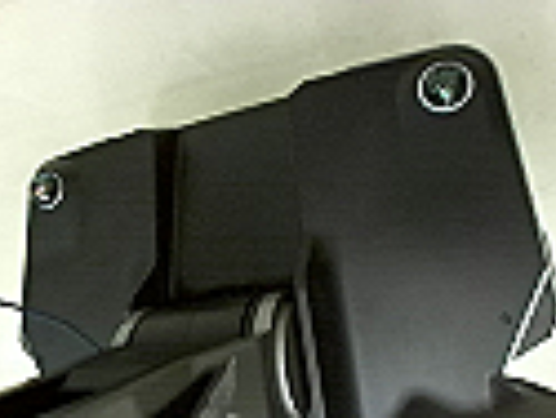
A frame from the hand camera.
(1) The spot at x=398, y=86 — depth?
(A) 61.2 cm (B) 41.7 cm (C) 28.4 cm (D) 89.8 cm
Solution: (B)
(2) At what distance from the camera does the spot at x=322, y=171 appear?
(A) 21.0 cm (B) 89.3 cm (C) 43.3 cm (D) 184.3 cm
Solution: (C)
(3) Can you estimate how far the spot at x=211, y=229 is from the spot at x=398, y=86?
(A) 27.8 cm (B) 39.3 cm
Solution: (A)
